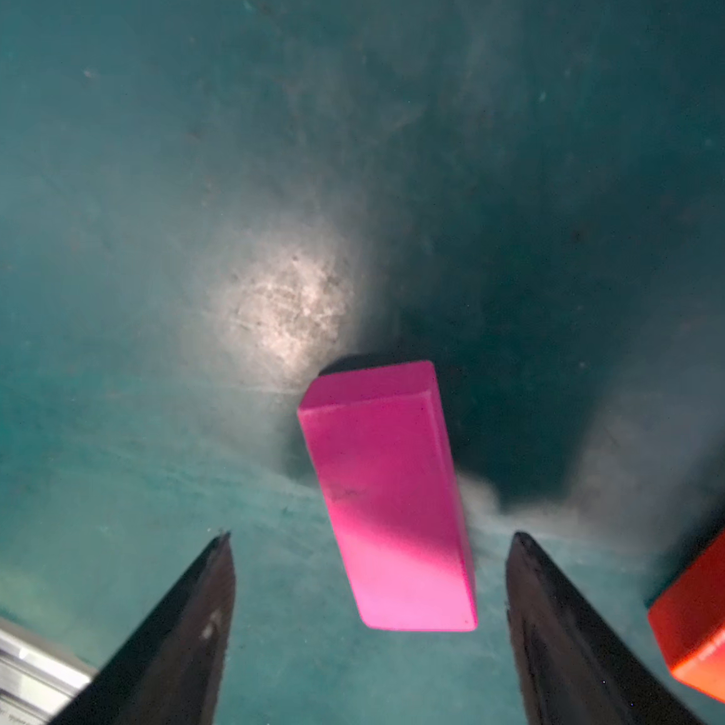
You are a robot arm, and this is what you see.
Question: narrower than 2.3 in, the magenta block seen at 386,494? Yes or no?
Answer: yes

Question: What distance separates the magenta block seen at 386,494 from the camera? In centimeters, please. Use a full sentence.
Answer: Measured from the camera, the magenta block seen at 386,494 is 9.1 cm away.

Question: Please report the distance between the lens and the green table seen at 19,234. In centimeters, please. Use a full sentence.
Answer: From the lens, the green table seen at 19,234 is about 10.6 cm away.

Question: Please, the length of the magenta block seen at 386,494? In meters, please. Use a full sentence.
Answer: Judging from the image, the magenta block seen at 386,494 is about 0.062 m long.

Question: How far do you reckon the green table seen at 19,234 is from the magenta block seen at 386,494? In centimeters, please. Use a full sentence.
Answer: Measured point to point, the green table seen at 19,234 and the magenta block seen at 386,494 are 10.8 cm apart.

